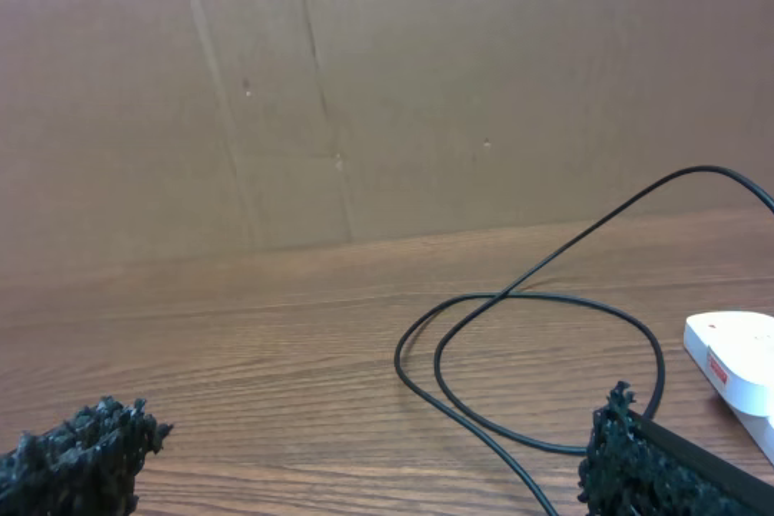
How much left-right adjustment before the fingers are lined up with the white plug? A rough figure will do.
About 22 cm to the right, I think.
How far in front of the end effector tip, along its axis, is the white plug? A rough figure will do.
Approx. 13 cm.
